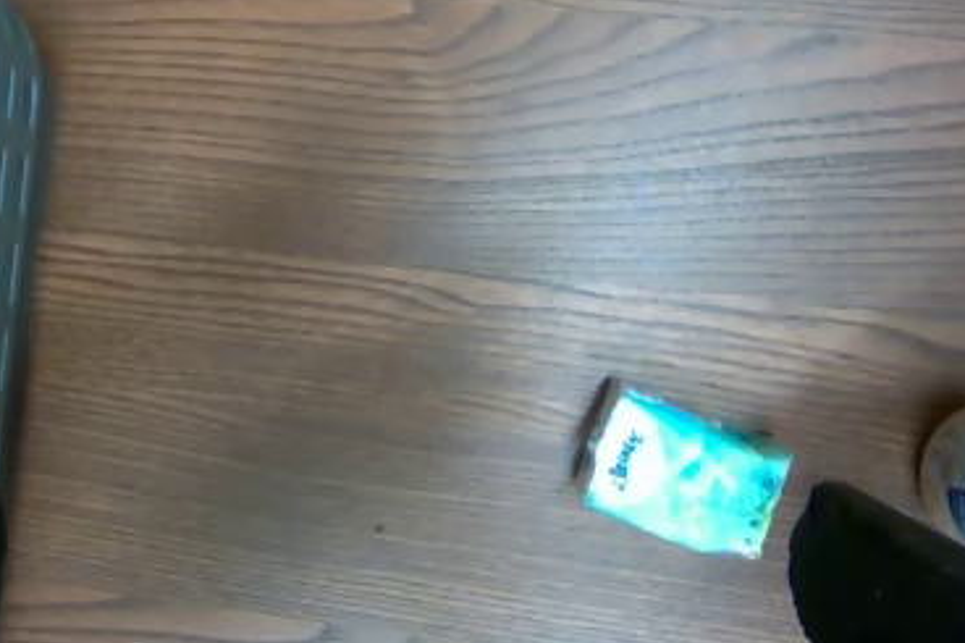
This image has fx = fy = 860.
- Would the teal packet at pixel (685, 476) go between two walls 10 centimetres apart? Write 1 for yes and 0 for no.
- 1
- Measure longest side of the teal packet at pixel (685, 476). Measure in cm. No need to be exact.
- approximately 8 centimetres
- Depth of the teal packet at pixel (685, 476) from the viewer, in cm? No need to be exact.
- approximately 34 centimetres
